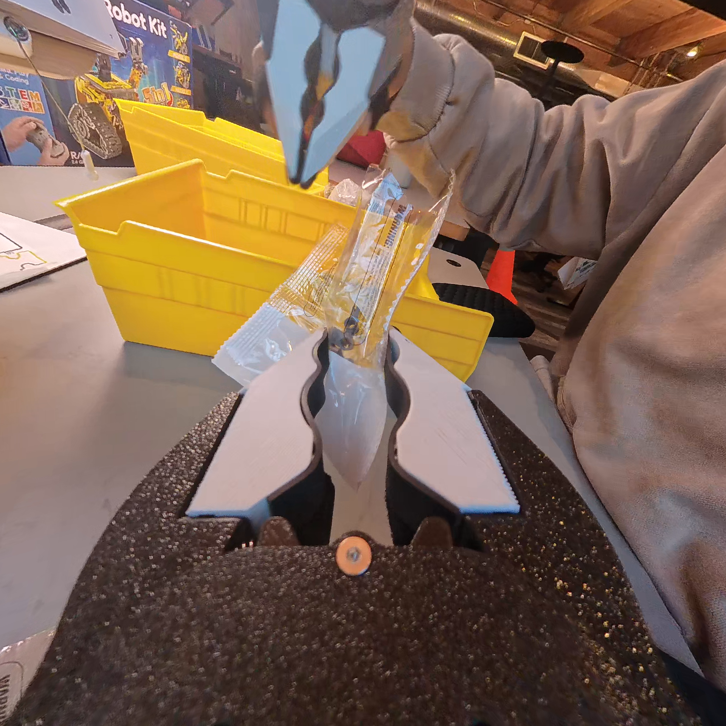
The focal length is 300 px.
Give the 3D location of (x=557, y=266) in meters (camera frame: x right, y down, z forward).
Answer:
(2.370, -1.179, 3.718)

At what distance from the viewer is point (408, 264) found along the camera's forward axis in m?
0.130

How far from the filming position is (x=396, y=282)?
0.425 feet

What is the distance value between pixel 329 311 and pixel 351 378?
31 mm

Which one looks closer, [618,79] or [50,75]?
[50,75]

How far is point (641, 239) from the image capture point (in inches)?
12.54

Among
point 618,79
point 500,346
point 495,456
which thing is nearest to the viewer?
point 495,456

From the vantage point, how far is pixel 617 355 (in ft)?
0.937

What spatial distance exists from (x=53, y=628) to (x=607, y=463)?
0.358 metres

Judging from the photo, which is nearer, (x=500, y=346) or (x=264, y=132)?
(x=500, y=346)

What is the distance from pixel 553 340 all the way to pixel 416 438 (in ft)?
8.863

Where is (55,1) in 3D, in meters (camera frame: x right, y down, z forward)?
(-0.213, -0.251, 0.211)

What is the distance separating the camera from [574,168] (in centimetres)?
33.4

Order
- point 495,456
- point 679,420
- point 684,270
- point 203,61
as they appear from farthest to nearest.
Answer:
point 203,61, point 684,270, point 679,420, point 495,456

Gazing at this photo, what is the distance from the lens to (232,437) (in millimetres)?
79

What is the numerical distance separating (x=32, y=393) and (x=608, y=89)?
7702 millimetres

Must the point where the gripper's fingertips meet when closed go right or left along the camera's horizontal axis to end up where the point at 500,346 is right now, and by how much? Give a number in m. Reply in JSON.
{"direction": "right", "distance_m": 0.192}

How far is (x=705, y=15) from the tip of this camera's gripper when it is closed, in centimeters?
690.9

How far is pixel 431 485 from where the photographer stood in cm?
6.8

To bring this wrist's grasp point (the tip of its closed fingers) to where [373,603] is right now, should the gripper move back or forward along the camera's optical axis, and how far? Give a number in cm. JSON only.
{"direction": "back", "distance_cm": 10.6}

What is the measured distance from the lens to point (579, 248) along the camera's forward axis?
0.378 metres

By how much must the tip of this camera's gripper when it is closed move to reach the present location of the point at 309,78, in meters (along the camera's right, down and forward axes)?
(-0.033, -0.161, 0.035)

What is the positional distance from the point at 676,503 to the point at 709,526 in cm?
1.8

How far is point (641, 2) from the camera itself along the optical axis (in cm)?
388.8

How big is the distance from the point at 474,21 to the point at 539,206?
7252 millimetres

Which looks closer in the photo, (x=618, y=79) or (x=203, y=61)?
(x=203, y=61)

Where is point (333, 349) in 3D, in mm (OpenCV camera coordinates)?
(-12, -6, 127)
